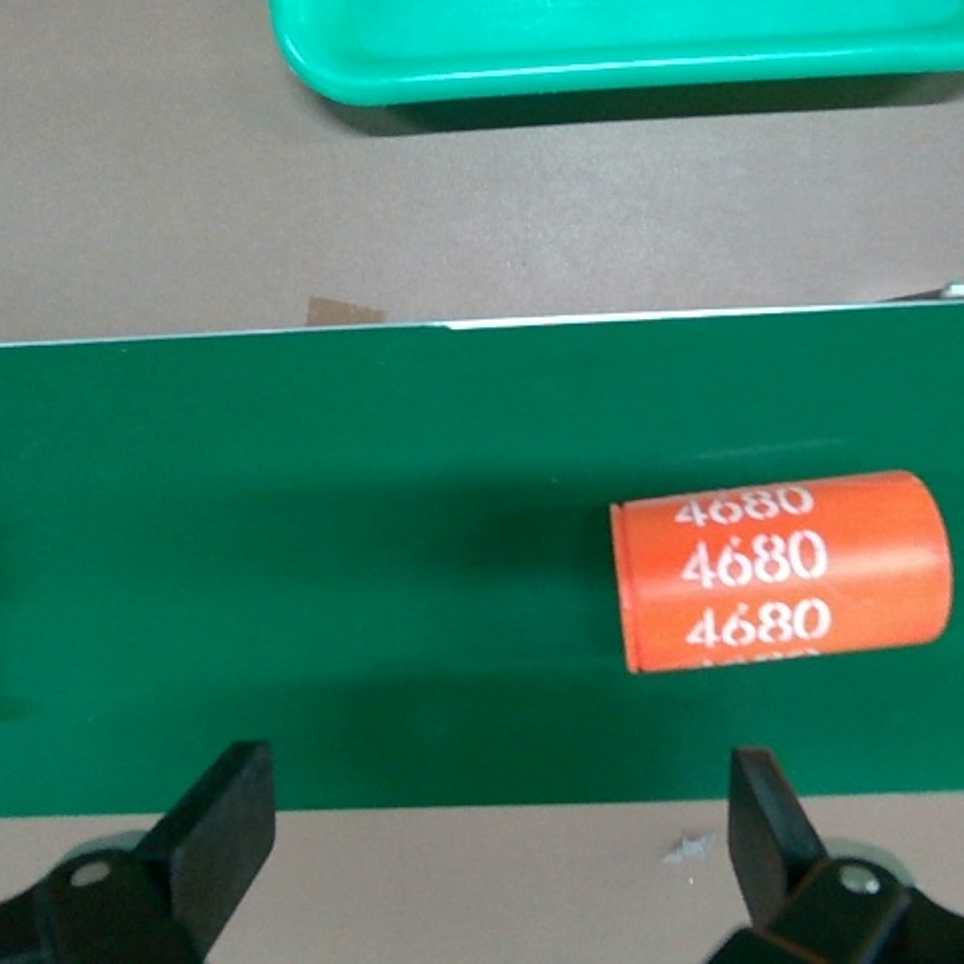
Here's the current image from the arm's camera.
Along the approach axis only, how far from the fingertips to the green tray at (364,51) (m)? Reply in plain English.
Moving straight along its axis, the tool tip reaches the level of the green tray at (364,51) after 0.13 m.
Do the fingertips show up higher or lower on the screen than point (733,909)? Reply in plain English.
In the photo, the fingertips appear higher than point (733,909).
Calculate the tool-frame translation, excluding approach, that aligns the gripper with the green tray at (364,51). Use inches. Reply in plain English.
To line the gripper up with the green tray at (364,51) in its own frame, it should move 2 in left and 8 in up.
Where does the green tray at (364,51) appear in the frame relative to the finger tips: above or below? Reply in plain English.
The green tray at (364,51) appears above the finger tips in the frame.
